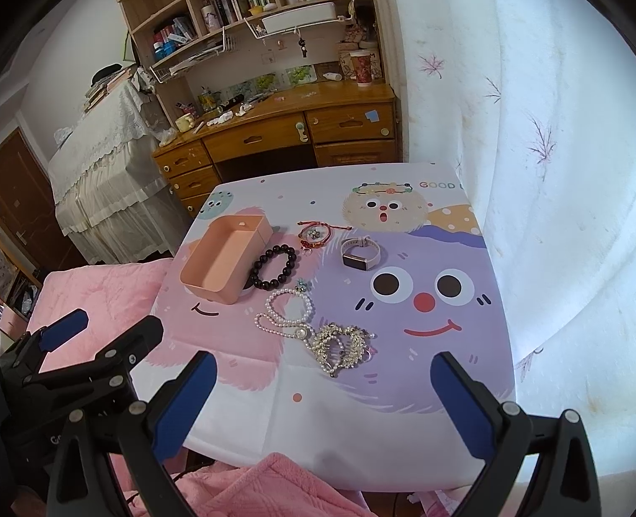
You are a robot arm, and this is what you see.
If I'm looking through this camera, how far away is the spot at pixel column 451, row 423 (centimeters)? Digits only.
23.8
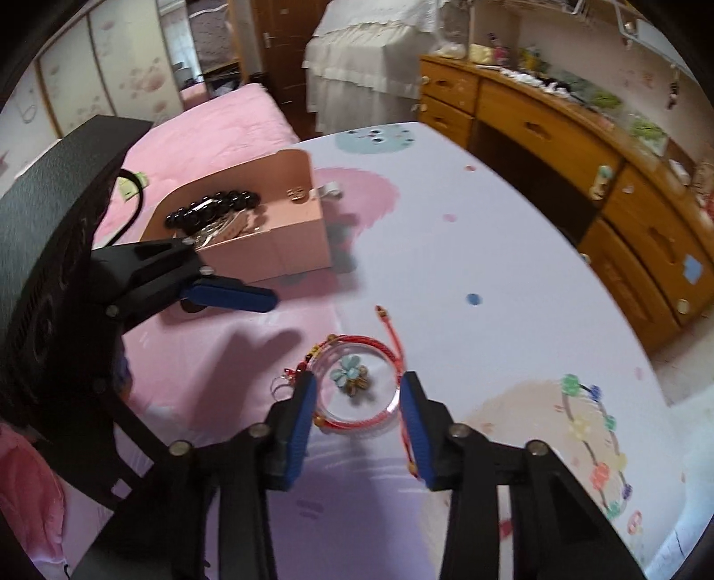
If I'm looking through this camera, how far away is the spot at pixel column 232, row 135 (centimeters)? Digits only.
72.6
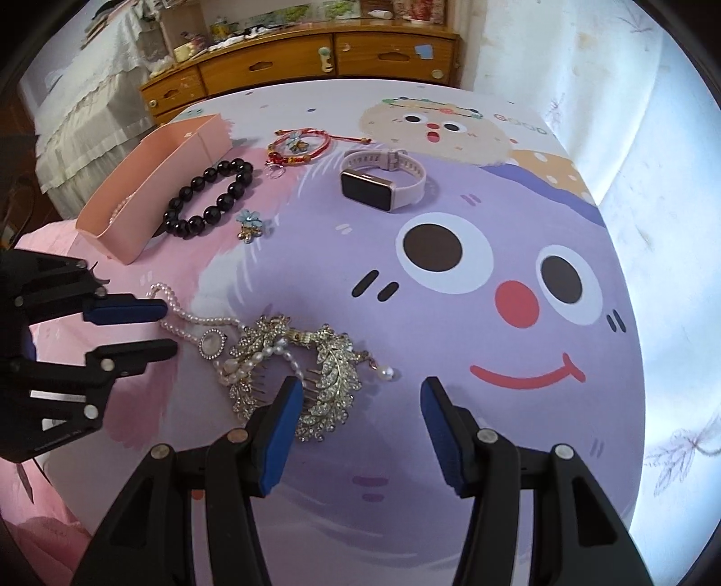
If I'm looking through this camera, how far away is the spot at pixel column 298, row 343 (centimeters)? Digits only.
14.6
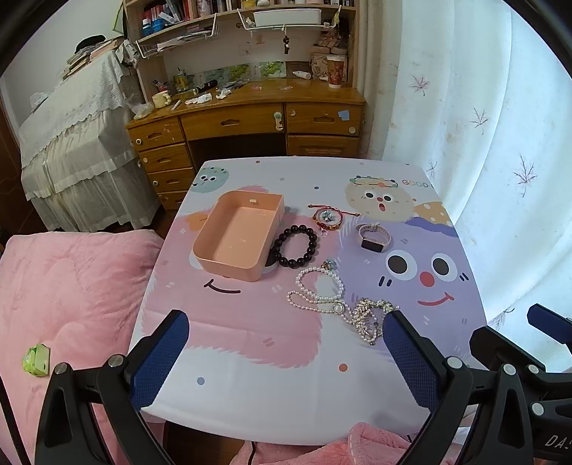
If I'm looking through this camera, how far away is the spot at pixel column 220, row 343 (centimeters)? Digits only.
31.9
